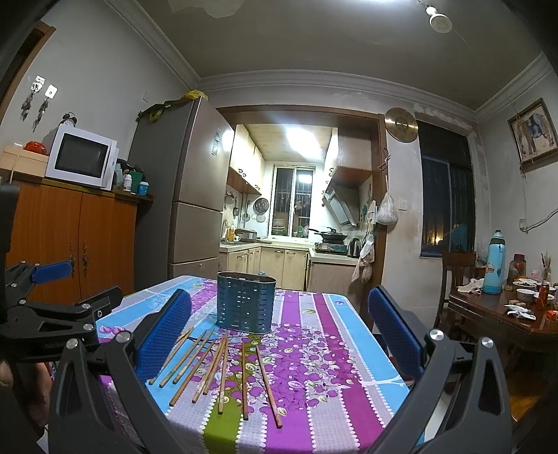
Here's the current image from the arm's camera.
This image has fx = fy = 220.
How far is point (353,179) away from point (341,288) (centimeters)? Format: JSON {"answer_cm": 118.9}
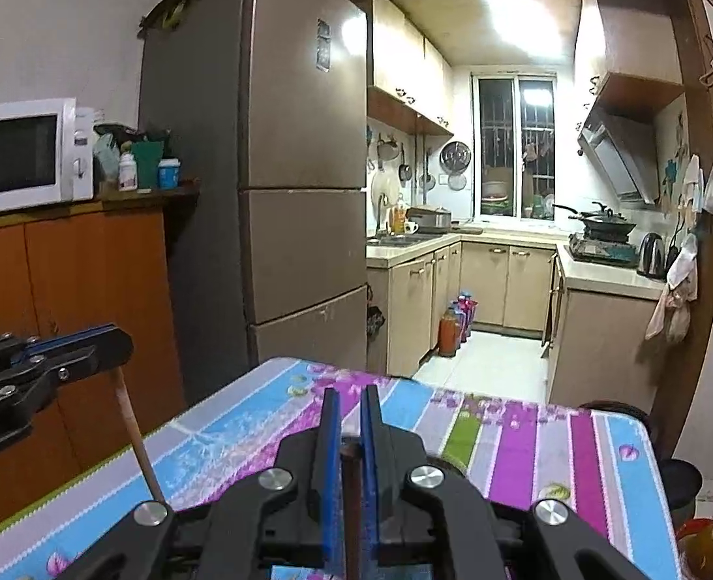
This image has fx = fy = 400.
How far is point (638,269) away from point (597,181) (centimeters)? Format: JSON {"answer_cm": 158.2}
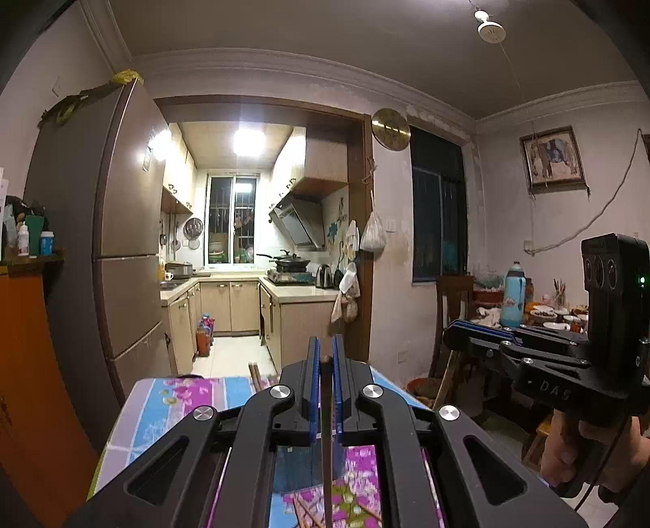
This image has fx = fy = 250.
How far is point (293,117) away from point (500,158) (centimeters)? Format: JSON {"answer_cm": 193.3}
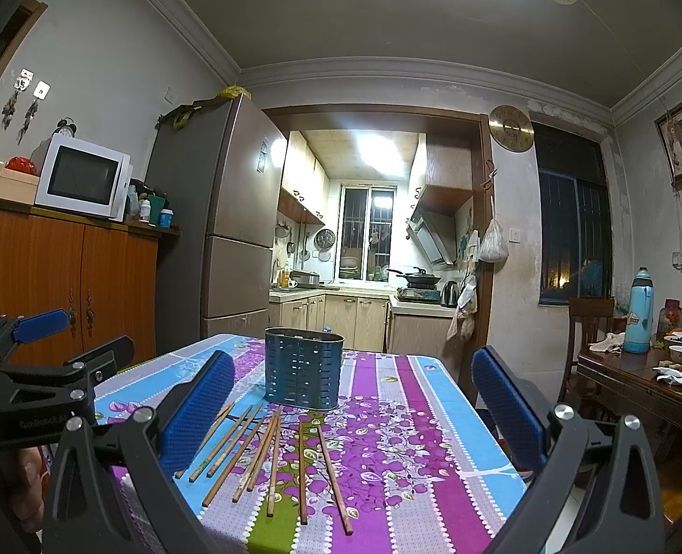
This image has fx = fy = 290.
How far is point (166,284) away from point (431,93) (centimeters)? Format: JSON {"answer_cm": 198.2}
